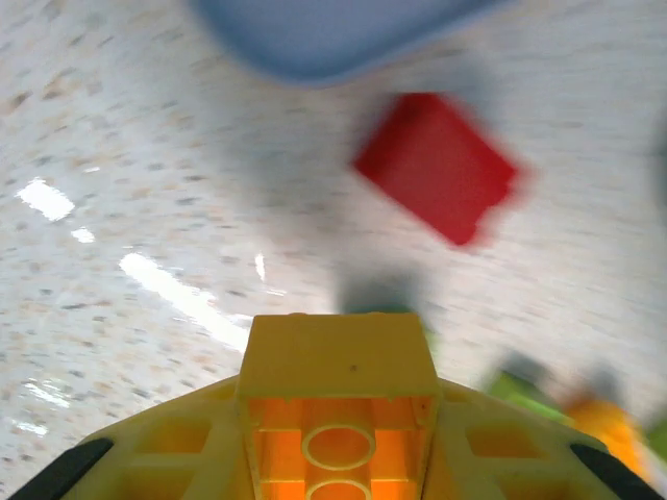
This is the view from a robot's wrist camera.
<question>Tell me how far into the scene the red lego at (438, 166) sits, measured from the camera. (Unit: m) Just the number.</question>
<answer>0.11</answer>
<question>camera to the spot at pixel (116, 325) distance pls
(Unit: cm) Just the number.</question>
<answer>15</answer>
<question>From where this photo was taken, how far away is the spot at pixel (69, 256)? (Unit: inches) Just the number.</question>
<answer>5</answer>
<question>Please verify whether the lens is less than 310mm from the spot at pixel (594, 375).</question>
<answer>yep</answer>
